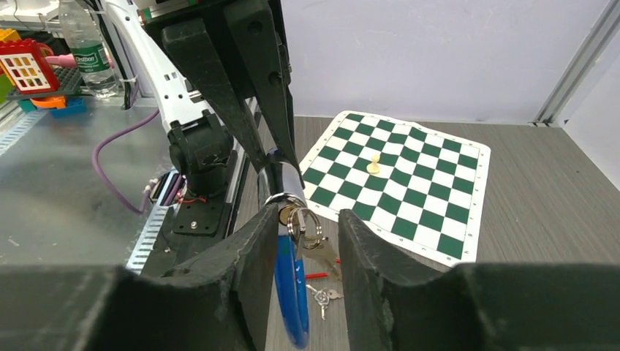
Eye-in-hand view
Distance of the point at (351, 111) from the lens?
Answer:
around 75.0 centimetres
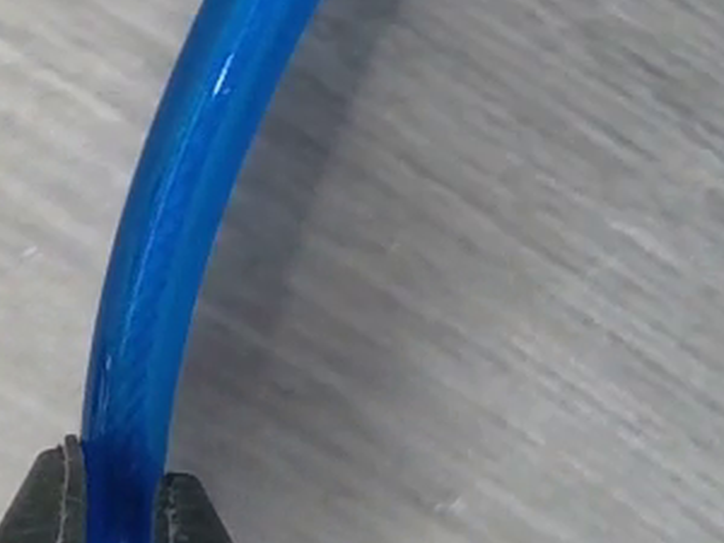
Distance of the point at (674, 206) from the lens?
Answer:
around 14.9 centimetres
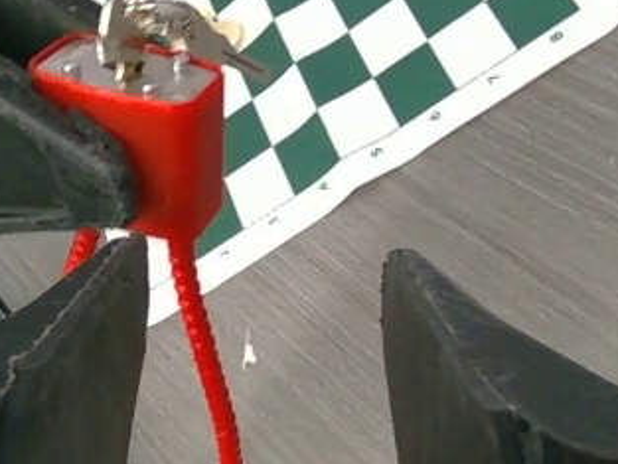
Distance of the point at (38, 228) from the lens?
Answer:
around 15.3 centimetres
